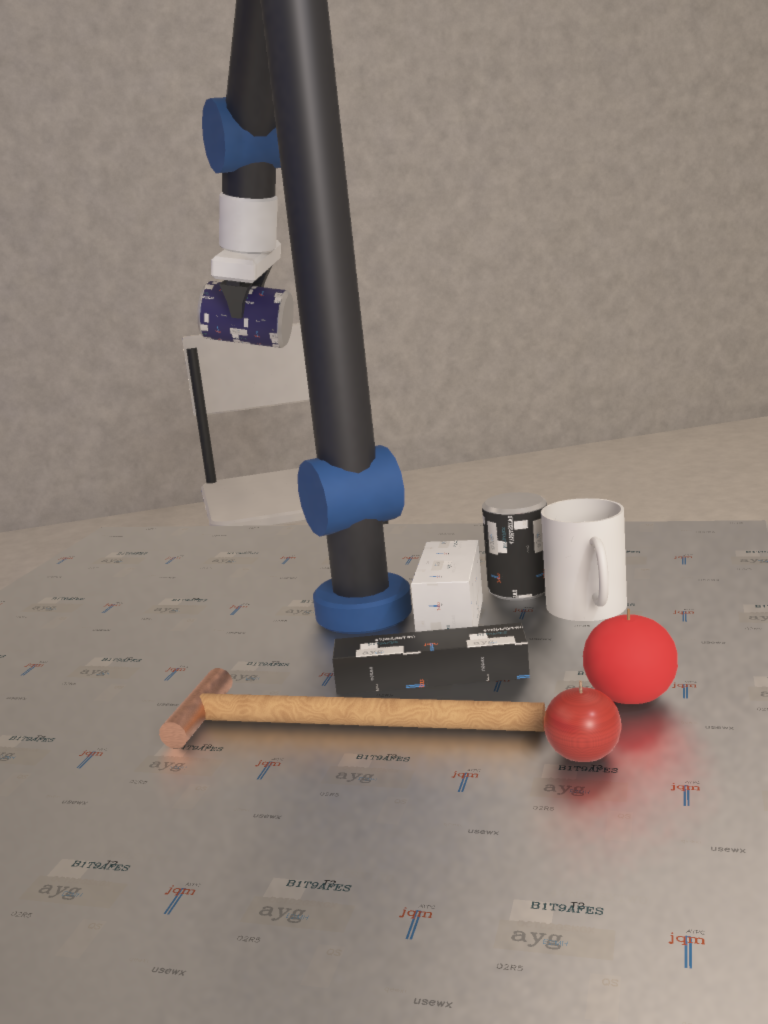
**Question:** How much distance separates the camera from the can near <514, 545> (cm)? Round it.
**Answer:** 117 centimeters

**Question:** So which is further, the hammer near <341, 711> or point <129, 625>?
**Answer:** point <129, 625>

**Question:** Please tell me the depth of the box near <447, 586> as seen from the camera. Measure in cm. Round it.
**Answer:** 107 centimeters

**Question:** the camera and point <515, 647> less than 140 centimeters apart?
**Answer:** yes

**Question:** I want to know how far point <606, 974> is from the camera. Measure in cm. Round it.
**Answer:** 62 centimeters

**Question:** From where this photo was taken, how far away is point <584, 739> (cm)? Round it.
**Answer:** 82 centimeters

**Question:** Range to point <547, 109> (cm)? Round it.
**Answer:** 426 centimeters

